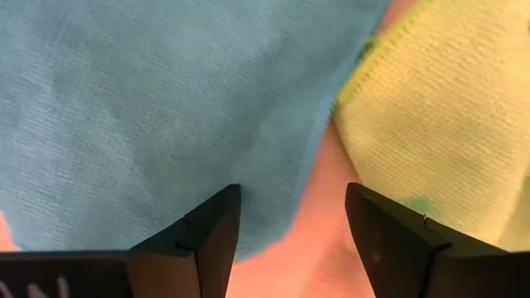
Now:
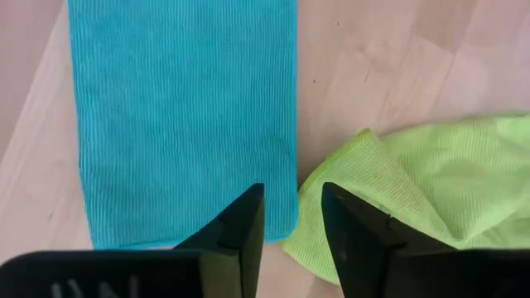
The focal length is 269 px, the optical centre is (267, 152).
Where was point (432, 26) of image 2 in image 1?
out of view
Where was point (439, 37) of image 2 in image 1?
out of view
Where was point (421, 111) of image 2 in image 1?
out of view
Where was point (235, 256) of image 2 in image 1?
on the gripper
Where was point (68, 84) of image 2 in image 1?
out of view
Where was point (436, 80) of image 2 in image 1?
out of view
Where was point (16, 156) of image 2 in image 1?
out of view
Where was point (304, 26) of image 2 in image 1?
out of view
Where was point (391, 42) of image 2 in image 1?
out of view
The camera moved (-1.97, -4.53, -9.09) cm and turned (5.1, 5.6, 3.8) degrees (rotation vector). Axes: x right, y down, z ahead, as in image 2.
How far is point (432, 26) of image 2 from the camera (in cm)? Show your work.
In image 1: out of view, so can't triangulate
Depth ≈ 21.7 cm
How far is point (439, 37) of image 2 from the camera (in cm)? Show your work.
In image 1: out of view, so can't triangulate
Depth ≈ 21.8 cm
